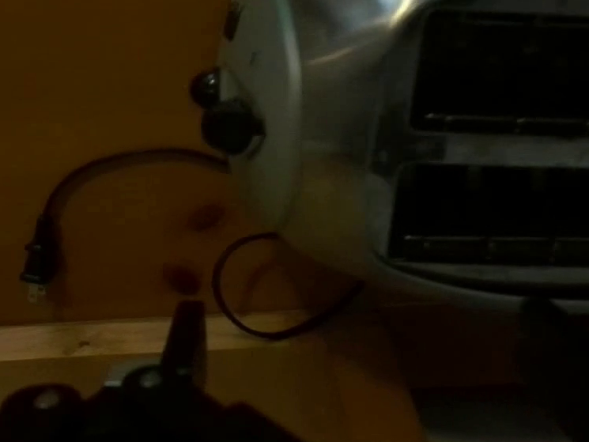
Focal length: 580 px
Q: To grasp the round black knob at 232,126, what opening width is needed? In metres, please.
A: 0.022 m
